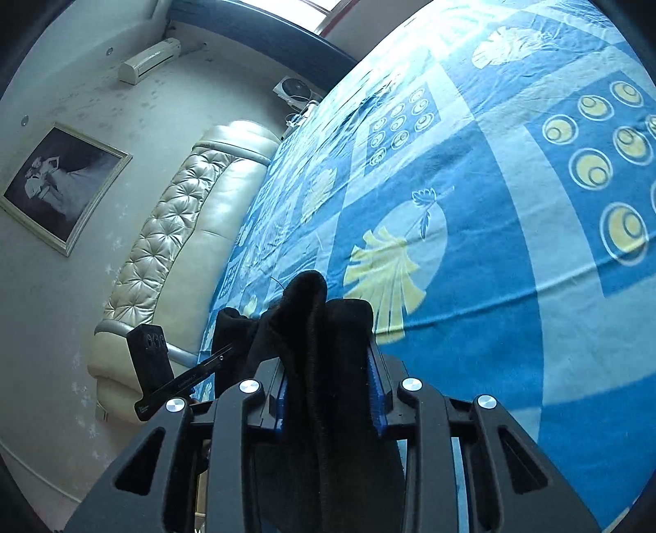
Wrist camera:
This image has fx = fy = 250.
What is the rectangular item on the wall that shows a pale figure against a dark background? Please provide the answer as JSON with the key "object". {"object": "framed picture"}
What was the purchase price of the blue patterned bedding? The price of the bedding cannot be determined from the photo.
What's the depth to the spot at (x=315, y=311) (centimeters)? 10.4 centimetres
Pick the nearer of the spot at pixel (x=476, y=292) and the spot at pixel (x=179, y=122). the spot at pixel (x=476, y=292)
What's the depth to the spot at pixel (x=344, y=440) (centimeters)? 7.9 centimetres
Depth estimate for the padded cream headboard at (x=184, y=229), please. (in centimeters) 116.2 centimetres
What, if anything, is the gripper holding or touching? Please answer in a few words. A piece of black fabric
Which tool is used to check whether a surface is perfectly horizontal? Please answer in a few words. A spirit level
